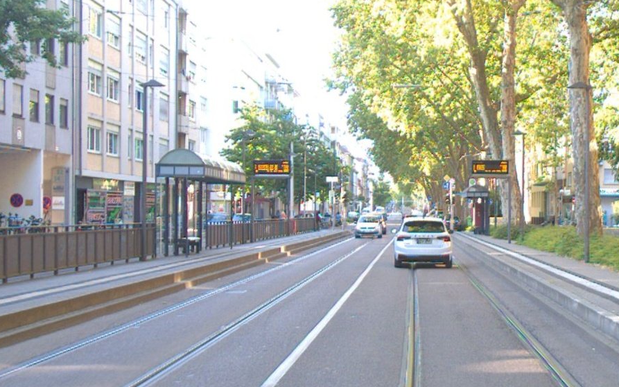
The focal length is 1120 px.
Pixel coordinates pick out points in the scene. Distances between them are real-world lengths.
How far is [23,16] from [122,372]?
2032cm

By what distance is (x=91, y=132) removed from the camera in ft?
190

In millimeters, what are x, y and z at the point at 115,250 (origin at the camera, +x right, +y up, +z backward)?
(-4655, -1320, -27720)

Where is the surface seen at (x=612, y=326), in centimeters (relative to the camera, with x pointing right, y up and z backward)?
(356, -148, -1286)

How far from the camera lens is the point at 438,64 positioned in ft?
257

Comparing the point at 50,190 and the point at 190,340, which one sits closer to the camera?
the point at 190,340

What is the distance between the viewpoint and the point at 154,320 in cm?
1650

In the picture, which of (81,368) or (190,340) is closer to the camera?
(81,368)

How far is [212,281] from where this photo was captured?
25537 mm

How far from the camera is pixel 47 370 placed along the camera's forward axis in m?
11.3

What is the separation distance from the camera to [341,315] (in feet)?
54.3

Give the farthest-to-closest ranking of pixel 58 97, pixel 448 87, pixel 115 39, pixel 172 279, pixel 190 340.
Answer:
pixel 448 87 > pixel 115 39 > pixel 58 97 > pixel 172 279 > pixel 190 340

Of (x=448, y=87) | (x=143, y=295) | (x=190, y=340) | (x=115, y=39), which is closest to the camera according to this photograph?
(x=190, y=340)

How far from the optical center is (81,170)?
55.3 meters

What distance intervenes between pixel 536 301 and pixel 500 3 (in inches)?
1500

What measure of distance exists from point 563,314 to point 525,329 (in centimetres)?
93

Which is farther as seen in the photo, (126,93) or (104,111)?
(126,93)

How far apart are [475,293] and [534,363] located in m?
10.5

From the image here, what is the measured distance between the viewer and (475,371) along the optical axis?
35.3 feet

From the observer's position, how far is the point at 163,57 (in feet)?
243

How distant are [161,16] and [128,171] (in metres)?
13.1

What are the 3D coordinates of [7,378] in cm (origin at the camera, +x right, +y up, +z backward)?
(-279, -165, -1078)

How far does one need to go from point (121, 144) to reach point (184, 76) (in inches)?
645
